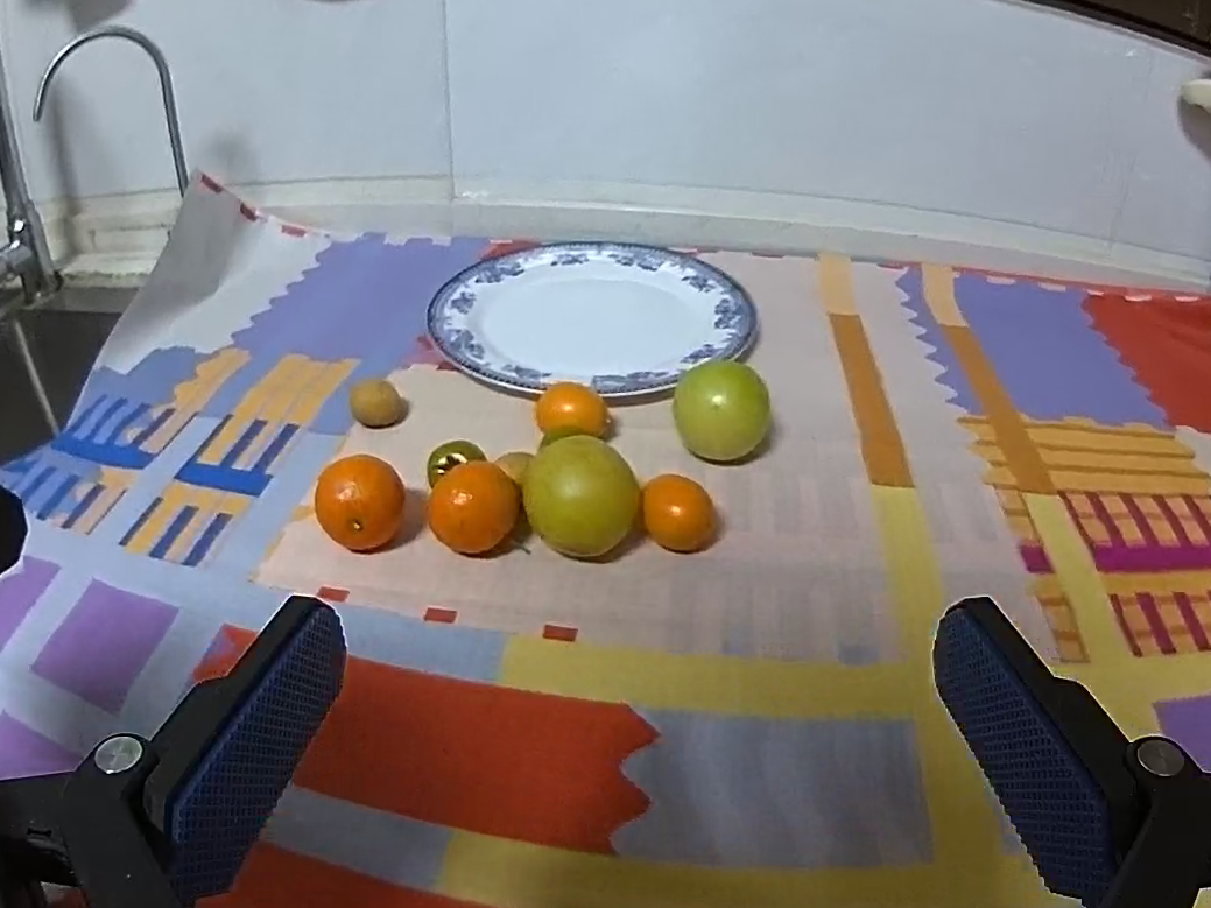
Q: Which is the more distant of the small yellow fruit seen at (380, 402) and the big yellow-green fruit seen at (581, 487)?
A: the small yellow fruit
Q: From the camera, how far is the blue-and-white plate seen at (619, 318) (cm)? Round it.
A: about 49 centimeters
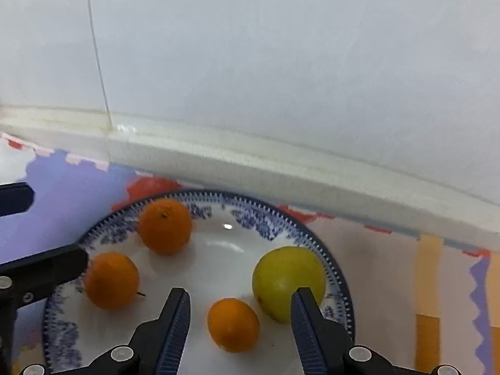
Q: Which is the more distant of the green fruit seen at (286, 269) and the little orange seen at (165, 219)?
A: the little orange
